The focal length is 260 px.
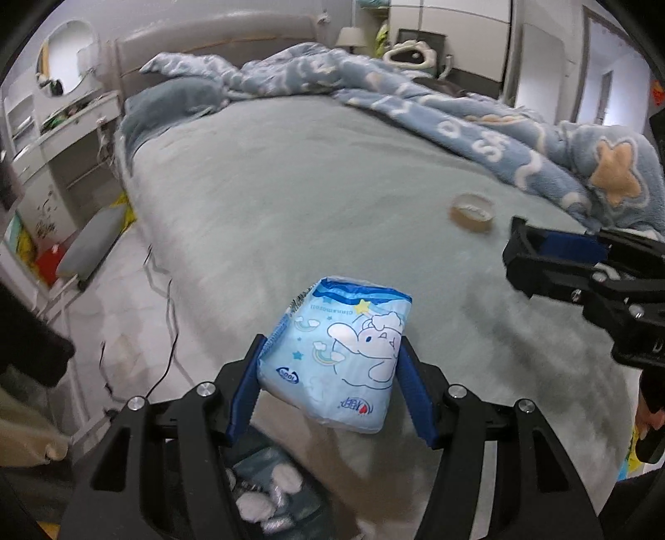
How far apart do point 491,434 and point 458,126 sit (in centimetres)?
46.4

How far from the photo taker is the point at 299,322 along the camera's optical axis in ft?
0.405

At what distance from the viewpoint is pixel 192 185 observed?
0.308 meters

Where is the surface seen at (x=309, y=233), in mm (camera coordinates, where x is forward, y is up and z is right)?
(221, 36, -18)

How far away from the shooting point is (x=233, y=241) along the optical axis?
22.8 cm

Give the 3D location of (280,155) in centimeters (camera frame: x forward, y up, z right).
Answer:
(34.0, 17.4, -7.3)

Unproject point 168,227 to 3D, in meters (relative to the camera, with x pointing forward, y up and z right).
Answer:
(0.291, 0.065, -0.219)

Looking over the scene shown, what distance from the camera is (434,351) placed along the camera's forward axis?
0.476ft

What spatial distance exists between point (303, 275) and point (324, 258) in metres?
0.023

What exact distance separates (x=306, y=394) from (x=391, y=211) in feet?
0.644

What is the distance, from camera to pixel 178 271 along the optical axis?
277 millimetres

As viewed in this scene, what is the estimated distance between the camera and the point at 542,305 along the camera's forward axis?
162 millimetres

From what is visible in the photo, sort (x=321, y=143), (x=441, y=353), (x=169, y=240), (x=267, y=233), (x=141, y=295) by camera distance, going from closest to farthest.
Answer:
(x=441, y=353), (x=267, y=233), (x=169, y=240), (x=321, y=143), (x=141, y=295)

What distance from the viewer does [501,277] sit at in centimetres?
18.2

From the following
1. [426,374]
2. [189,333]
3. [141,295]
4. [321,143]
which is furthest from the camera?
[141,295]

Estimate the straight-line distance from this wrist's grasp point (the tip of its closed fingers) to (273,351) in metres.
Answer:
0.033

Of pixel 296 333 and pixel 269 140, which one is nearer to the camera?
pixel 296 333

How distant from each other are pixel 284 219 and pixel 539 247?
21.3 cm

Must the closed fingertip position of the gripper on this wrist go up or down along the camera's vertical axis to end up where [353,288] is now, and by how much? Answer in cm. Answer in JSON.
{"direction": "up", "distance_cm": 2.8}

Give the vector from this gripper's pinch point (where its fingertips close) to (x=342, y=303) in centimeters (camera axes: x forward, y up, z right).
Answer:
(0.1, 2.0, 0.6)

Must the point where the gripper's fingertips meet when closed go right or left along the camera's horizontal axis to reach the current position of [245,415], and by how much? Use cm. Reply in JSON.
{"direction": "left", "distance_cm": 2.9}

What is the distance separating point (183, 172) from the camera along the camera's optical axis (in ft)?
1.110

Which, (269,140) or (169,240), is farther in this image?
(269,140)

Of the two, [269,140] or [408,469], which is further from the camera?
[269,140]

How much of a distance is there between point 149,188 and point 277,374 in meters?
0.472

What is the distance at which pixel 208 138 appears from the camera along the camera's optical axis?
1.412 feet

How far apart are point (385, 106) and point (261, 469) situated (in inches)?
31.79
